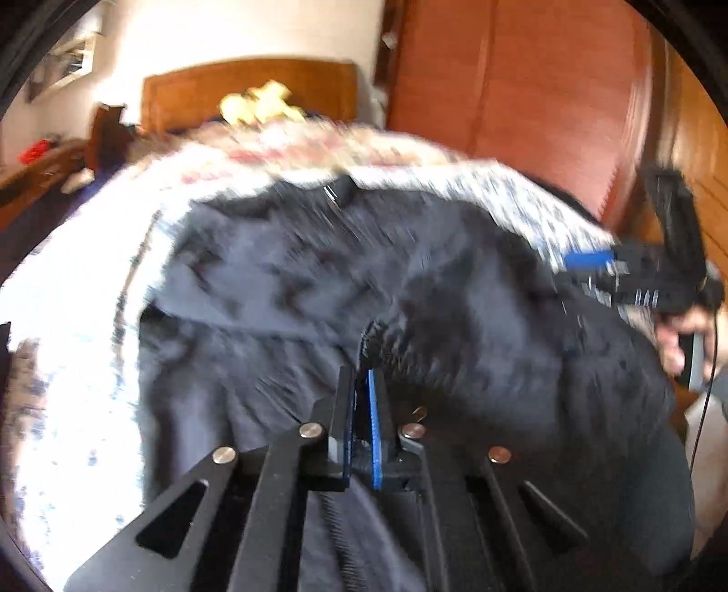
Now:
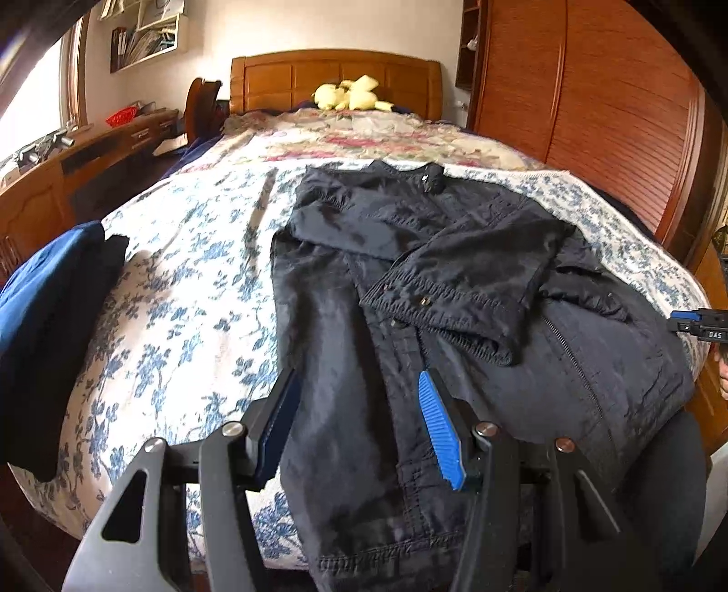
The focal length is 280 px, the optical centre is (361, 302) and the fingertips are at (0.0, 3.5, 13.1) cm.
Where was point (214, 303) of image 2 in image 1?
[85, 421]
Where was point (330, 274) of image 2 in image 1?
[199, 371]
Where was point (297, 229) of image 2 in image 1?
[162, 299]
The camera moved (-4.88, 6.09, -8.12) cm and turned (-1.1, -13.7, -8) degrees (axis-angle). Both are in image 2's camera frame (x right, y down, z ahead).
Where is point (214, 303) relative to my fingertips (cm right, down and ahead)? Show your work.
Same point in image 1: (85, 421)
Lens distortion: too large to triangulate
Depth ≈ 25.4 cm
Right of the camera ≈ -14.8 cm
Down from the camera ≈ 0.1 cm
Offset = (right, down, depth) − fingertips = (-14.8, 0.1, 25.4) − (0.0, 3.5, 13.1) = (-14.8, -3.4, 12.3) cm
If I closed now, would that point be between the fingertips? no
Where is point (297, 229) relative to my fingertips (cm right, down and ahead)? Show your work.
Same point in image 1: (162, 299)
Lens distortion: too large to triangulate
Depth ≈ 32.9 cm
Right of the camera ≈ -7.9 cm
Down from the camera ≈ -9.0 cm
Offset = (right, down, depth) − fingertips = (-7.9, -9.0, 32.9) − (0.0, 3.5, 13.1) = (-7.9, -12.5, 19.8) cm
If I closed now, would that point be between the fingertips? no
